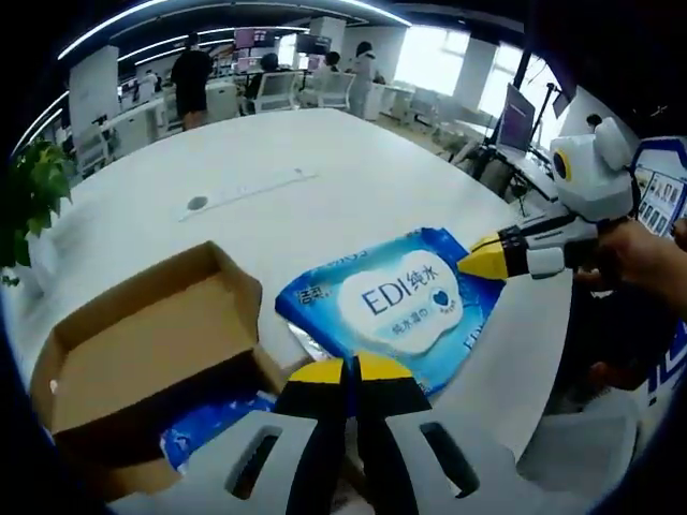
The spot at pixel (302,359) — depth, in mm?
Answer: 201 millimeters
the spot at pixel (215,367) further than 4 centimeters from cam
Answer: yes
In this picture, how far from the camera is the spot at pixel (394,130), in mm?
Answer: 3448 millimeters
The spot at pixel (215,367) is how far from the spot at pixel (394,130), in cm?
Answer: 410.5 centimeters
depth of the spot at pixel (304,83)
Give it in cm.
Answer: 231.6 centimeters
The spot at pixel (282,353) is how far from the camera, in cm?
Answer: 20.2 centimeters
